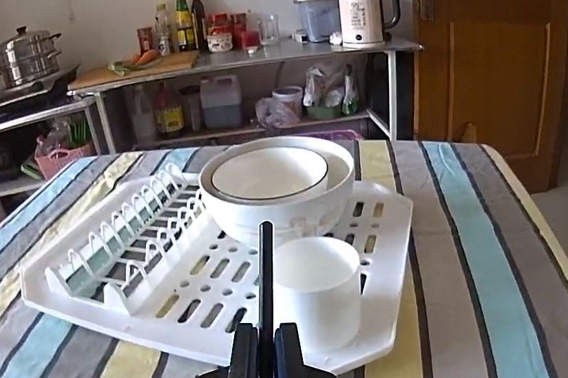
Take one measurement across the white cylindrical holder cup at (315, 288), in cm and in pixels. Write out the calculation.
Physical size ≈ 8.8 cm
Endpoints: (315, 237), (317, 352)
Size in pixels = √((317 − 315)² + (352 − 237)²) = 115 px
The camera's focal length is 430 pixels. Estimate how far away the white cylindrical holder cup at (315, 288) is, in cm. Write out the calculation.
Depth = focal length × physical size ÷ size in pixels = 430 × 8.8 ÷ 115 = 32.9 cm
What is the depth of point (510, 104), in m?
1.493
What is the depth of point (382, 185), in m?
0.526
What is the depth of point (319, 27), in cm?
145.1
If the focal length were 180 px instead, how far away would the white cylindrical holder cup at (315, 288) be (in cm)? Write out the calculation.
Depth = focal length × physical size ÷ size in pixels = 180 × 8.8 ÷ 115 = 13.8 cm
